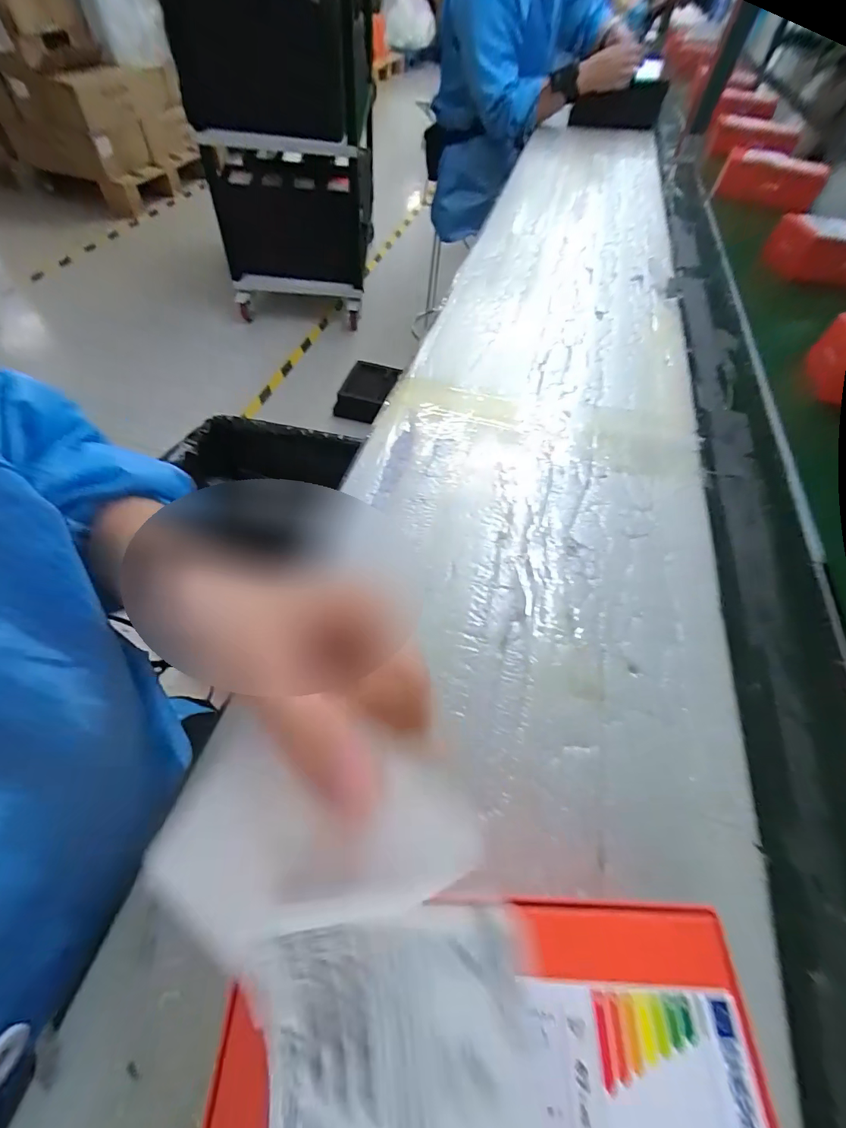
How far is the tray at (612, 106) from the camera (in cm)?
105.5
